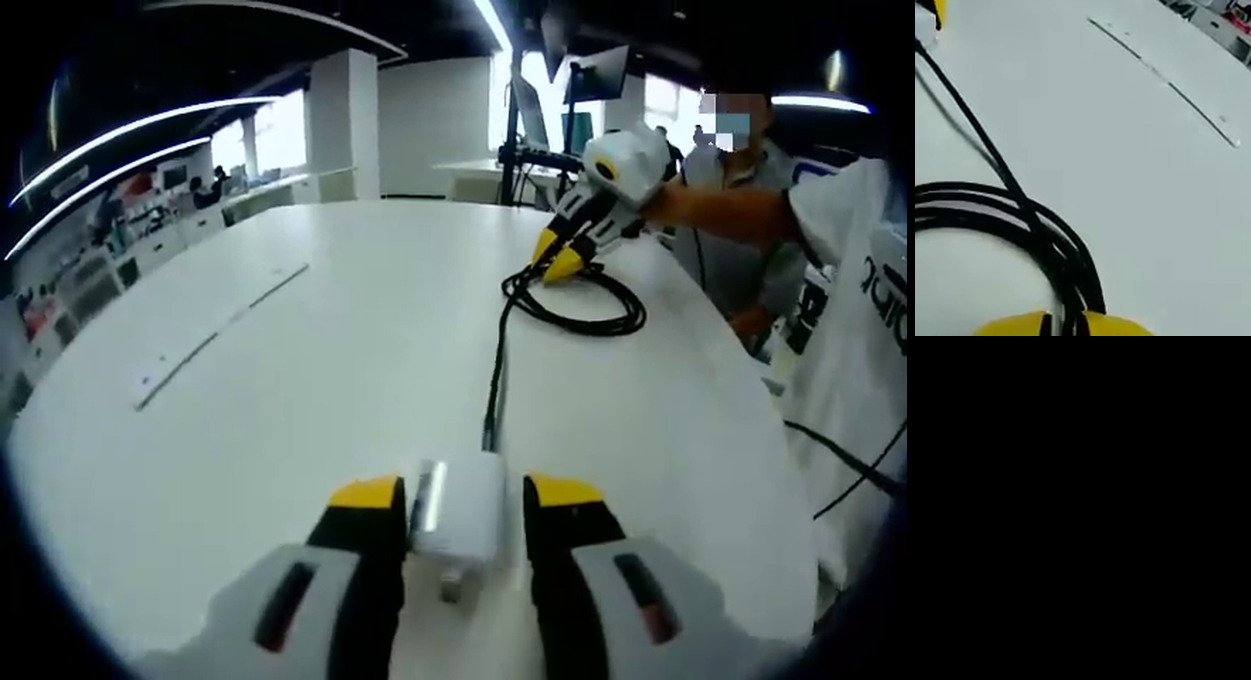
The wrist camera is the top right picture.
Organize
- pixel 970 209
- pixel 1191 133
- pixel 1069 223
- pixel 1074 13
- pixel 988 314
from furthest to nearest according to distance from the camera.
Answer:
pixel 1074 13
pixel 1191 133
pixel 1069 223
pixel 970 209
pixel 988 314

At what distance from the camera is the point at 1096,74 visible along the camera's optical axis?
0.30 m

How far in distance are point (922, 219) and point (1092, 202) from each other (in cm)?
10.2

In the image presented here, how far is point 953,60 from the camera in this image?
0.23m

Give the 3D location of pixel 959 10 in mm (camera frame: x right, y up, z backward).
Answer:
(-152, 203, -310)

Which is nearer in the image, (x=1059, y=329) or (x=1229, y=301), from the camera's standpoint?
(x=1059, y=329)

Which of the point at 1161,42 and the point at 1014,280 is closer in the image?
the point at 1014,280

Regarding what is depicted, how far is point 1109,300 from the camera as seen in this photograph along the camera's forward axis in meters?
0.14

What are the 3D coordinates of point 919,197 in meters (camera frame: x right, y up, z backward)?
(-0.083, -0.014, -0.133)

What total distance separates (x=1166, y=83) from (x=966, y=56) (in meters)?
0.25

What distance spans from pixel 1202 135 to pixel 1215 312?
0.20 m

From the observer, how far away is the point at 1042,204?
168 millimetres

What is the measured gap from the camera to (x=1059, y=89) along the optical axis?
25.6 centimetres

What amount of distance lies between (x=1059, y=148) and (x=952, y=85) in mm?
93

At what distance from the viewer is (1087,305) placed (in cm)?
13.3

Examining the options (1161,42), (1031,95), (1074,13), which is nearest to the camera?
(1031,95)

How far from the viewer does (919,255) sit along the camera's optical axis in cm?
12.0

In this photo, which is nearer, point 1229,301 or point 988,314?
point 988,314

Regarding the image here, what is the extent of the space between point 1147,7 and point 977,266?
2.733ft

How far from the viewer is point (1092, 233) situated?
0.17 metres

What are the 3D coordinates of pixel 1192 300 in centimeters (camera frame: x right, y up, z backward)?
(7.1, -8.2, -16.3)

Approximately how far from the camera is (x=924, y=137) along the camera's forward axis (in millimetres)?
166

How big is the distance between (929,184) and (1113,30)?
1.329ft
